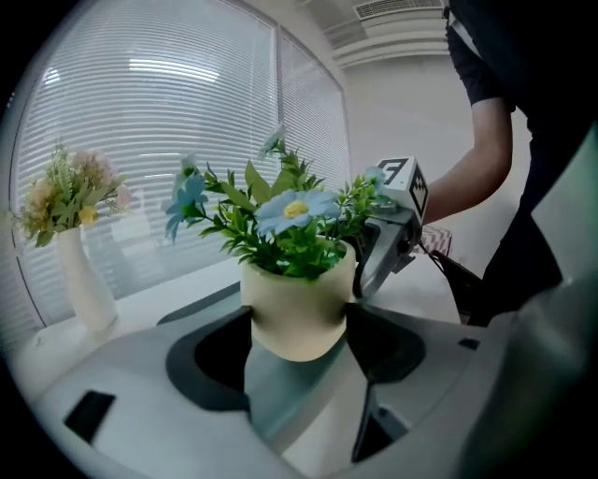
### Kindly provide the distance between the spot at pixel 345,152 and the spot at pixel 292,315. Answer in mm. No need to be exact.
~1586 millimetres.

### Length of the straight line joining the spot at pixel 281,339 and the spot at pixel 409,291? Answer in mm. No need to be exact.
~259 millimetres.

### Is the spot at pixel 348,131 less than 600 millimetres from the camera? (Y/N)
N.

### distance from camera to the spot at pixel 409,291? Answer in mm. No need to be exact.
~216 millimetres.

### Need depth of the spot at pixel 345,152 from the camera. Answer in mm. No need to be exact.
~1274 millimetres.

### How far into the scene is the spot at pixel 390,259, counting from the camera? Answer in mm. No need to be exact.
~124 millimetres.

### What's the camera's distance to the spot at pixel 292,315? Answer in mm. No need to be exact.
~72 millimetres.

### Which has the larger depth value, the spot at pixel 281,339 or the spot at pixel 209,201?
The spot at pixel 209,201.

